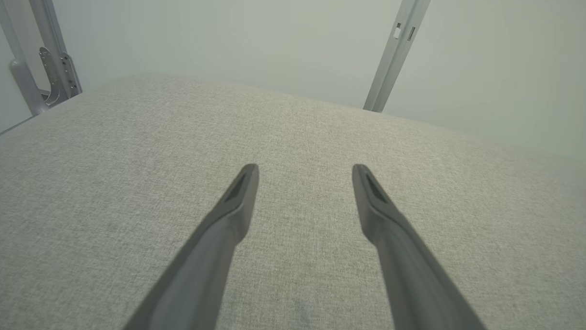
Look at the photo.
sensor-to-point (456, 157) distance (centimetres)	34
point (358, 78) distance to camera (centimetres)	70
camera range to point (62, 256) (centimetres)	16
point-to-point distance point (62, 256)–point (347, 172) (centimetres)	25
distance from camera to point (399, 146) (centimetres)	33
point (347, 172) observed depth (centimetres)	27
